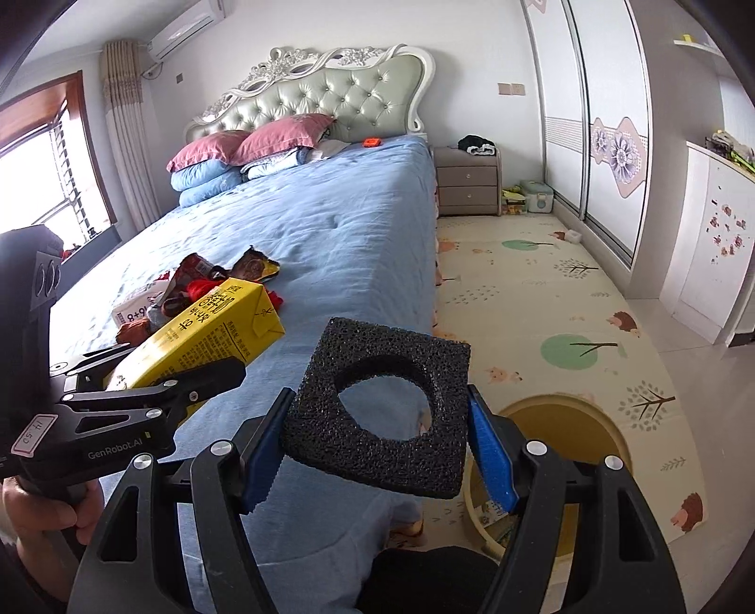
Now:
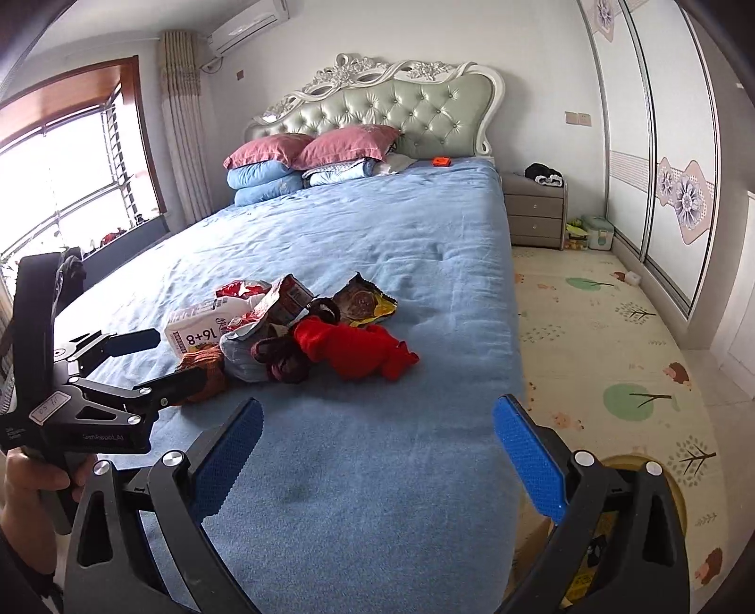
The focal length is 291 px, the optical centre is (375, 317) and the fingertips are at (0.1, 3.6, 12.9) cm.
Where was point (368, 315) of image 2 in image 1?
[257, 277]
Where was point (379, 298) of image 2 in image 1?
[266, 263]
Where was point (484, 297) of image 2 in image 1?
[358, 251]
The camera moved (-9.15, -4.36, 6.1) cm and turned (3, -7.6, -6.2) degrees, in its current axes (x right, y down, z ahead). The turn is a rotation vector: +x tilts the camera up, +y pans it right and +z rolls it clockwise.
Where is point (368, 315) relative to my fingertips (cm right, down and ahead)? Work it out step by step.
Same point in image 1: (257, 277)
Lens distortion: too large to triangulate
Depth ≈ 30.8 cm
Right of the camera = (x - centre x) · depth / focal length = (368 - 375) · 30.8 / 291 = -0.7 cm
Down from the camera = (y - centre y) · depth / focal length = (315 - 317) · 30.8 / 291 = -0.2 cm
Offset = (right, down, depth) - fingertips = (-0.7, -0.2, 30.8) - (0.1, 3.6, 12.9) = (-0.8, -3.8, 17.9) cm
Would closing now pinch that exact spot? no
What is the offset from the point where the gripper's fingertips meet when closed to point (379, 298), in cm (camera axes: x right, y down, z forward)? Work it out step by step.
Same point in image 1: (266, 263)
Lens distortion: too large to triangulate
Depth ≈ 31.6 cm
Right of the camera = (x - centre x) · depth / focal length = (379 - 375) · 31.6 / 291 = 0.4 cm
Down from the camera = (y - centre y) · depth / focal length = (298 - 317) · 31.6 / 291 = -2.1 cm
Offset = (right, down, depth) - fingertips = (0.4, -2.1, 31.6) - (0.1, 3.6, 12.9) = (0.3, -5.7, 18.7) cm
Would closing now pinch that exact spot? no
